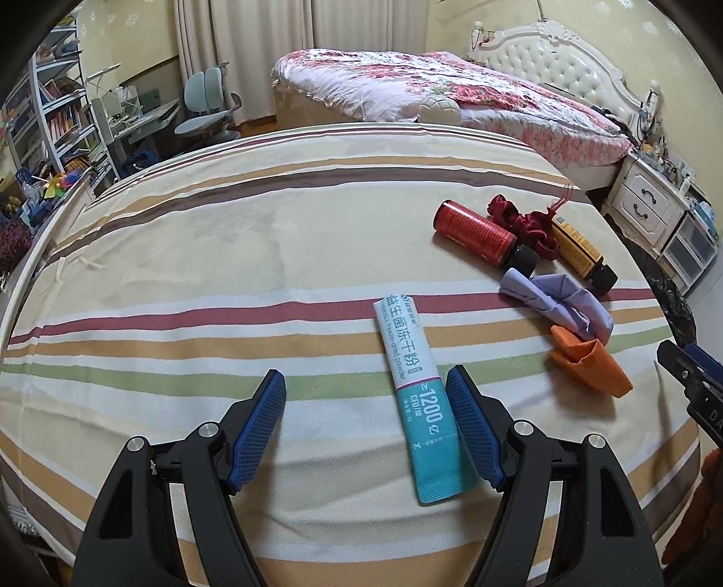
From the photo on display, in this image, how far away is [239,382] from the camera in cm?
11.8

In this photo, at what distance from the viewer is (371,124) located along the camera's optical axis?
327 mm

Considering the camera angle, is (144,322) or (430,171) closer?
(144,322)

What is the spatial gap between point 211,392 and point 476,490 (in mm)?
128

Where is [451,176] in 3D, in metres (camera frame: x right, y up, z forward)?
(0.080, 0.119, 0.231)

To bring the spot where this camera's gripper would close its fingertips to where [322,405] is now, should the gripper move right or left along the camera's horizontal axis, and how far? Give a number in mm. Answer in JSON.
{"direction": "left", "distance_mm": 18}

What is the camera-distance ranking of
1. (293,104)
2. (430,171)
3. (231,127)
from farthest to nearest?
(231,127)
(293,104)
(430,171)

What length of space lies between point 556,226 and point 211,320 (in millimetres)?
235

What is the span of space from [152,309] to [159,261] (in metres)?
0.050

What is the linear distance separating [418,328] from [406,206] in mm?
113

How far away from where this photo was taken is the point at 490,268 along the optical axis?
161mm

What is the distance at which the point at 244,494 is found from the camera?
0.088 m

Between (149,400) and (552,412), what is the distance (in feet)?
0.683

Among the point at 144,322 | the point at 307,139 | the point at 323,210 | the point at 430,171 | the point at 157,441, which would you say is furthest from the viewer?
the point at 307,139

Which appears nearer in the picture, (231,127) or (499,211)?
(499,211)

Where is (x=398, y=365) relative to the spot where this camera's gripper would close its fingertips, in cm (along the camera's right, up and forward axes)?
(1.4, 0.9, -1.7)

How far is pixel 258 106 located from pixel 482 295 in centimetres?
285.7

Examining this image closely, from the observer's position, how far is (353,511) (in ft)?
0.283

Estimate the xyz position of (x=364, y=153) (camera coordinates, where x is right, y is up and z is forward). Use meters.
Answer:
(0.000, 0.158, 0.260)

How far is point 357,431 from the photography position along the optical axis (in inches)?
4.18

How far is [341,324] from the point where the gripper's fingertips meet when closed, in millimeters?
28

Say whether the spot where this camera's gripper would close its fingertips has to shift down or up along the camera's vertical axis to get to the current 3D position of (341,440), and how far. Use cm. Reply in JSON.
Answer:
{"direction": "down", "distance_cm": 2.1}

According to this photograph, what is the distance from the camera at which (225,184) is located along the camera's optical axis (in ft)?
0.769

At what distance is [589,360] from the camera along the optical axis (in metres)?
0.093

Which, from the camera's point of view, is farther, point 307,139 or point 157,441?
point 307,139

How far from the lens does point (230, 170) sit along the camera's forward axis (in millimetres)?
254

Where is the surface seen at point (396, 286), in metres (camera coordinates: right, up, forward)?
(0.017, 0.010, 0.152)
